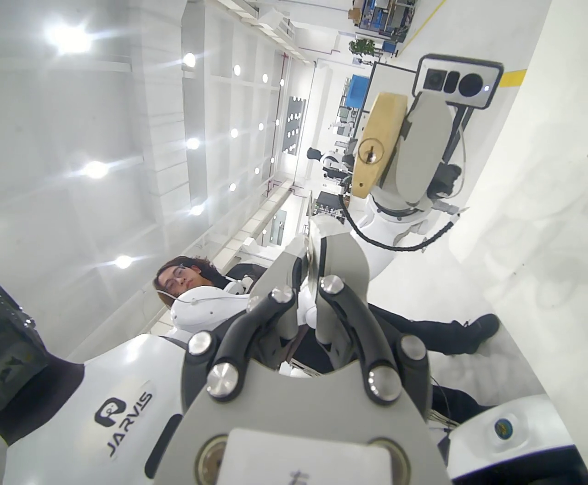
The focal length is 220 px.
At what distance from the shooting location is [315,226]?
109 millimetres

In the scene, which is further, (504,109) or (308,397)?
(504,109)

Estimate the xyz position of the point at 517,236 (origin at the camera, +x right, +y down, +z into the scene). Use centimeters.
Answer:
(33.5, 1.0, 31.9)

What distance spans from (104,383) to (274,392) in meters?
0.369

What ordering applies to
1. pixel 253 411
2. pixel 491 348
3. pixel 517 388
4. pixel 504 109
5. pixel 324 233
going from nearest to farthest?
1. pixel 253 411
2. pixel 324 233
3. pixel 517 388
4. pixel 491 348
5. pixel 504 109

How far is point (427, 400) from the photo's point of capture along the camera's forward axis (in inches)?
2.26

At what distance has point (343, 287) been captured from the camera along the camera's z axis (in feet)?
0.274

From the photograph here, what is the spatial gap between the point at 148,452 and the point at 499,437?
0.730 metres

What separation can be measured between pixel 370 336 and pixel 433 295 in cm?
179.4

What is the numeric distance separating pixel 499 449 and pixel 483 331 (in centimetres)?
71.6

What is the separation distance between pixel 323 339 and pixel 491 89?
228 millimetres

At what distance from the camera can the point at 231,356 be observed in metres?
0.064

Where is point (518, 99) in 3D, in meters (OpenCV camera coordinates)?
(0.402, -0.237, 0.369)

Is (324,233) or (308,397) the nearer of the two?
(308,397)

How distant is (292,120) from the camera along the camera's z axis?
624.1 cm

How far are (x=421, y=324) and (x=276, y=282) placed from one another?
136.3 centimetres

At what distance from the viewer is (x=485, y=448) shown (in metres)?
0.475

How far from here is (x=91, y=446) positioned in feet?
0.664

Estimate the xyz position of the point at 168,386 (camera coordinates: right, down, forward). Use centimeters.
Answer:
(-17.8, 21.7, 28.7)

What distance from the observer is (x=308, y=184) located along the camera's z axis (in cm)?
621.1

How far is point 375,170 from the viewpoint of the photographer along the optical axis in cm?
11.0

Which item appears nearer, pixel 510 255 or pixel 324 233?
pixel 324 233

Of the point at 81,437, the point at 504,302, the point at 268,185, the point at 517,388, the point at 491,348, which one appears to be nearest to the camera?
the point at 81,437
